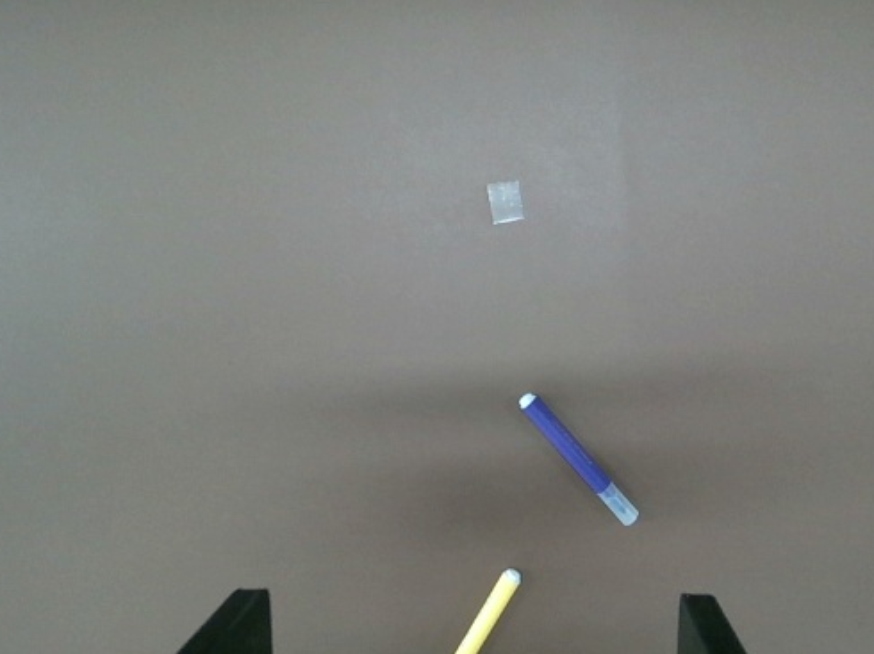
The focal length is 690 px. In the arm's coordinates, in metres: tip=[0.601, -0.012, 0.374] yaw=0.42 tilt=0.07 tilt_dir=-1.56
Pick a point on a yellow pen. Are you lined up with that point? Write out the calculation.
Yellow pen: at (505, 588)
Where the gripper would land: (522, 353)
Offset right in the picture ~ -0.015 m
Offset up in the picture ~ -0.190 m
Picture right, in the arm's axes = (cos(yaw), sin(yaw)) = (cos(0.42), sin(0.42)) = (0.913, 0.408)
Picture up, in the arm's axes = (-sin(yaw), cos(yaw)) = (-0.408, 0.913)
Move = offset right * picture right + offset up * picture up = -0.015 * (0.913, 0.408) + (-0.190) * (-0.408, 0.913) = (0.064, -0.180) m
Goal = tip + move = (0.601, -0.012) + (0.064, -0.180) = (0.665, -0.192) m
Length of the move = sqrt(0.064**2 + (-0.180)**2) = 0.191 m
Lined up (within 0.02 m)? 0.191 >= 0.02, so no
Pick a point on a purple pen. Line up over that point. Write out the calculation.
Purple pen: at (537, 410)
Where the gripper would land: (522, 353)
Offset right in the picture ~ 0.012 m
Offset up in the picture ~ -0.045 m
Picture right, in the arm's axes = (cos(yaw), sin(yaw)) = (cos(0.42), sin(0.42)) = (0.913, 0.408)
Picture up, in the arm's axes = (-sin(yaw), cos(yaw)) = (-0.408, 0.913)
Move = offset right * picture right + offset up * picture up = 0.012 * (0.913, 0.408) + (-0.045) * (-0.408, 0.913) = (0.029, -0.036) m
Goal = tip + move = (0.601, -0.012) + (0.029, -0.036) = (0.630, -0.048) m
Length of the move = sqrt(0.029**2 + (-0.036)**2) = 0.046 m
Already lined up (within 0.02 m)? 0.046 >= 0.02, so no
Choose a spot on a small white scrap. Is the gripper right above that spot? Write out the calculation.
Small white scrap: at (505, 198)
Where the gripper would land: (522, 353)
Offset right in the picture ~ -0.011 m
Offset up in the picture ~ 0.119 m
Picture right, in the arm's axes = (cos(yaw), sin(yaw)) = (cos(0.42), sin(0.42)) = (0.913, 0.408)
Picture up, in the arm's axes = (-sin(yaw), cos(yaw)) = (-0.408, 0.913)
Move = offset right * picture right + offset up * picture up = -0.011 * (0.913, 0.408) + 0.119 * (-0.408, 0.913) = (-0.059, 0.104) m
Goal = tip + move = (0.601, -0.012) + (-0.059, 0.104) = (0.542, 0.092) m
Length of the move = sqrt((-0.059)**2 + 0.104**2) = 0.120 m
Lined up (within 0.02 m)? 0.120 >= 0.02, so no
